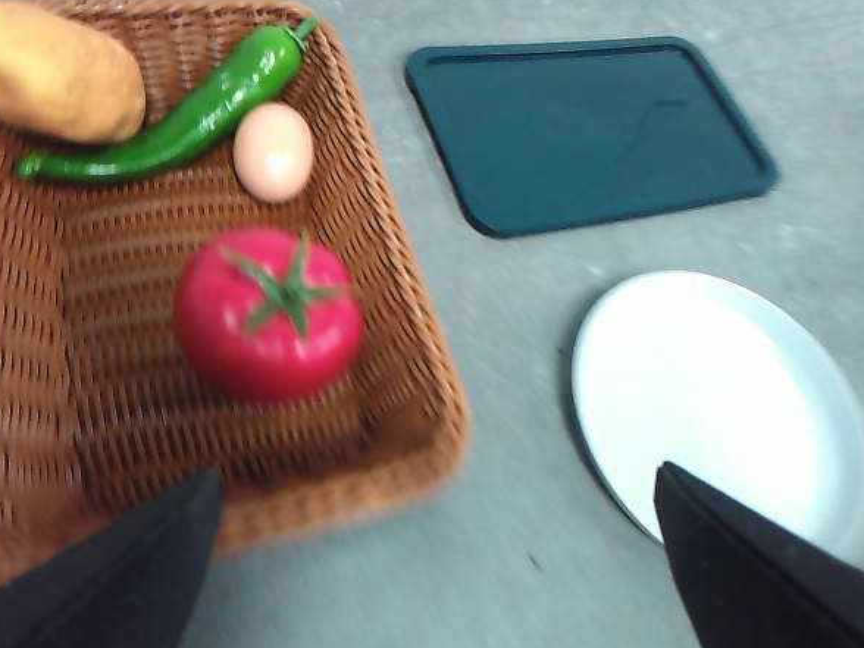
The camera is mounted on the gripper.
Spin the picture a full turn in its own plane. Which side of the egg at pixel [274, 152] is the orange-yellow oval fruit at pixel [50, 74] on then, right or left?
left

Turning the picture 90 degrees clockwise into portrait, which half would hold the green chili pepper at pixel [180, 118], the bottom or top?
top

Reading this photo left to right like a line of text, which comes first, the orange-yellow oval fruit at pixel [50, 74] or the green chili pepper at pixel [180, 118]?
the orange-yellow oval fruit

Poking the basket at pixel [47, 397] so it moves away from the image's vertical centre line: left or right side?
right

